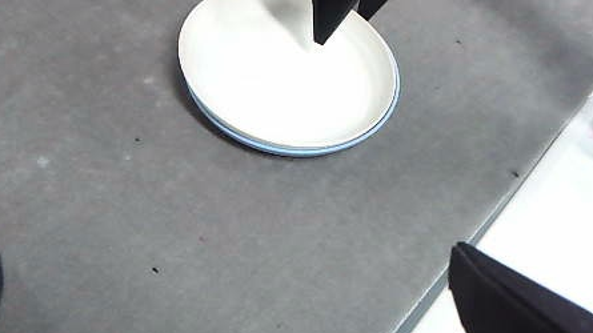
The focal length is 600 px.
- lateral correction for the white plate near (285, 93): right
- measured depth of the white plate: 55.3 cm
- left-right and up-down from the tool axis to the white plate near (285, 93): right 5.1 cm and down 10.2 cm
